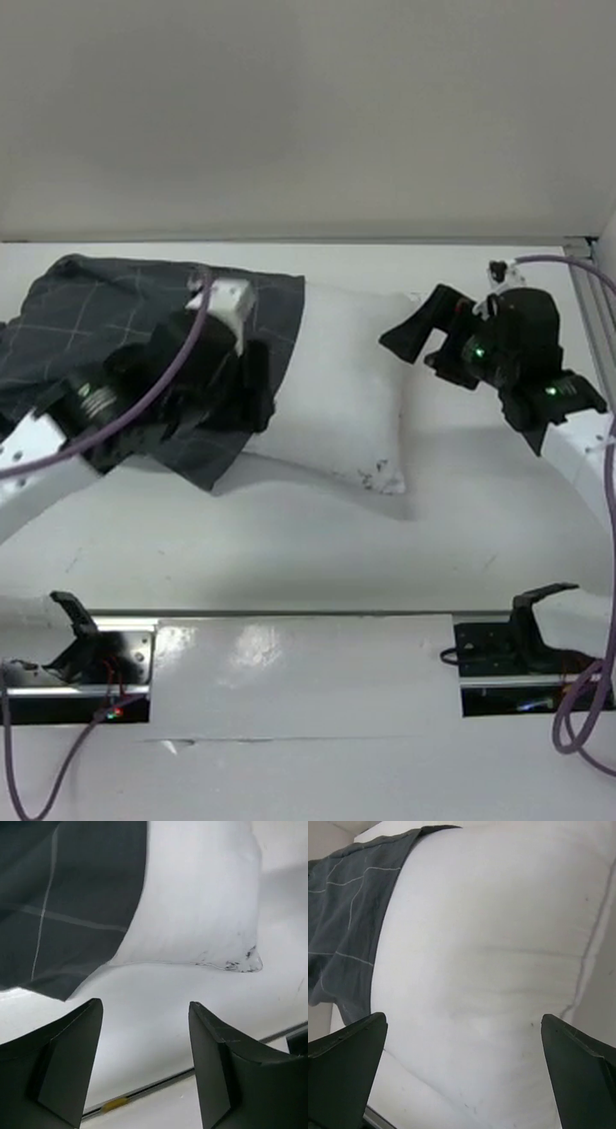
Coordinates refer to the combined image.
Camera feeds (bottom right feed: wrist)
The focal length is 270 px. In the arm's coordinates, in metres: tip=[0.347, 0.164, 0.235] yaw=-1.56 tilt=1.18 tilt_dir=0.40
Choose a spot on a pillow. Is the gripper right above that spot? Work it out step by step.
Pillow: at (495, 959)
Spot straight below the gripper: (597, 1023)
Gap right in the picture: about -0.022 m
Gap up in the picture: about 0.048 m
Picture right, in the arm's axes = (cos(yaw), sin(yaw)) = (cos(-1.56), sin(-1.56)) = (0.011, -1.000)
Picture up, in the arm's axes = (-sin(yaw), cos(yaw)) = (1.000, 0.011)
Move = gap right * picture right + gap up * picture up = -0.022 * (0.011, -1.000) + 0.048 * (1.000, 0.011) = (0.048, 0.023) m
New position = tip + move = (0.347, 0.164) + (0.048, 0.023) = (0.395, 0.187) m
Distance to move = sqrt(0.048^2 + 0.023^2) = 0.053 m
Lined up (within 0.02 m)? 0.053 >= 0.02, so no
